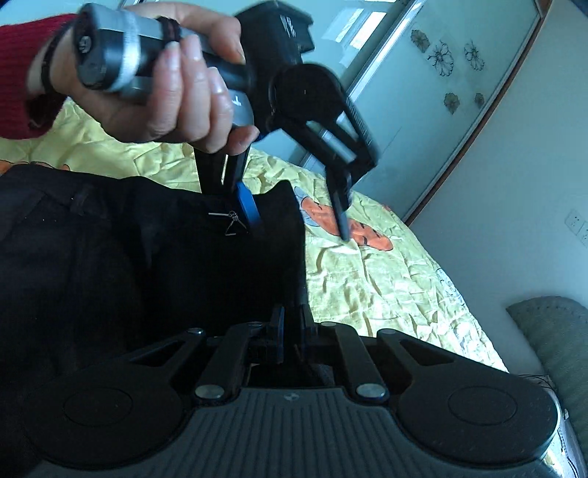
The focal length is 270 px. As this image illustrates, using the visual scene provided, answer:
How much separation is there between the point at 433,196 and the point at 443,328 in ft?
4.098

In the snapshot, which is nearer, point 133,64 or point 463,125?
point 133,64

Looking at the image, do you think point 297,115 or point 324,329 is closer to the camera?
point 324,329

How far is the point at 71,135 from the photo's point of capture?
0.660 ft

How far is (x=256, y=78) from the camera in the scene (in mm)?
164

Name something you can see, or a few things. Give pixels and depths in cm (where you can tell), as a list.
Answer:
- sheet (386, 279): 35.4 cm
- pants (110, 257)

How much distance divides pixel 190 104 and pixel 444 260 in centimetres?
144.4

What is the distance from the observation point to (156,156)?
267 millimetres

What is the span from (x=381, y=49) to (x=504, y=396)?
1023mm

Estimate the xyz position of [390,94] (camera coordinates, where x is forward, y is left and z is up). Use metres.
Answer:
(0.889, -0.376, 0.582)

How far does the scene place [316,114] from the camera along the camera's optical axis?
0.545 ft

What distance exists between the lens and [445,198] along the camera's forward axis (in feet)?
4.341

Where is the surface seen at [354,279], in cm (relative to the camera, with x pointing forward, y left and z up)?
(30.6, -7.0, -3.7)

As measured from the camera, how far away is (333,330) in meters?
0.091

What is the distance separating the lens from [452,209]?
128.6 cm

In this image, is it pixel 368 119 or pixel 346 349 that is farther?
pixel 368 119

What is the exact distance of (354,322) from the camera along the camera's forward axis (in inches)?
9.88

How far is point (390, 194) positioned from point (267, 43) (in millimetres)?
1248
